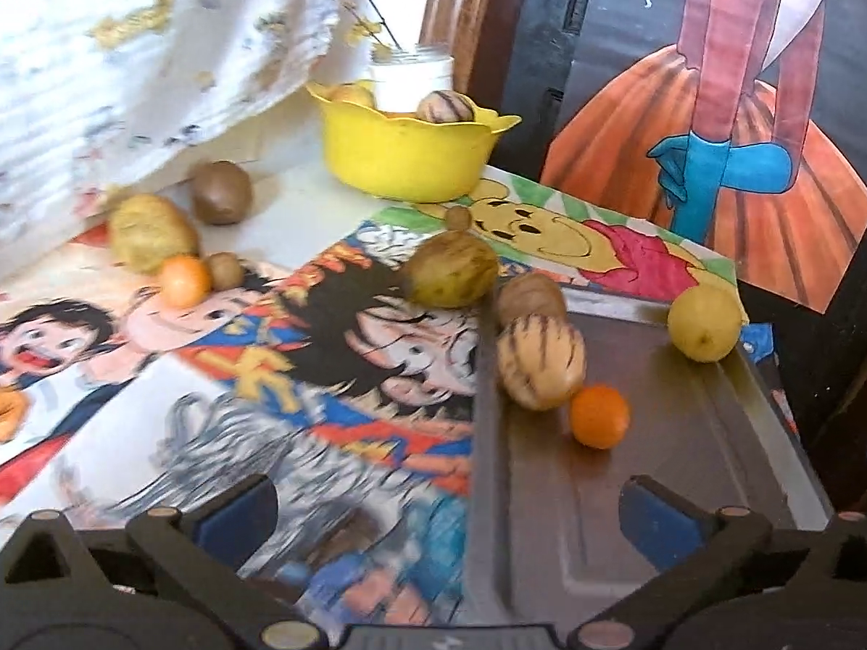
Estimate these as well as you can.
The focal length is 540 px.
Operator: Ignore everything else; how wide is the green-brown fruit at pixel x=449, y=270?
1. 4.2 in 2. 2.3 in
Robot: 2
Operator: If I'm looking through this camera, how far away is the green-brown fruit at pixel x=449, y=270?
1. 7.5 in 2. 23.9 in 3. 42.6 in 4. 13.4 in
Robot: 4
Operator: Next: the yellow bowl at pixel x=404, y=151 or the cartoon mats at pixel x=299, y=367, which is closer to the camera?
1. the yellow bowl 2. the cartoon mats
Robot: 2
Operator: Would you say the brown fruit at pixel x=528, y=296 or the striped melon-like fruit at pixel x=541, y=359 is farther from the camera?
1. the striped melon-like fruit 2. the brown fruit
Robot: 2
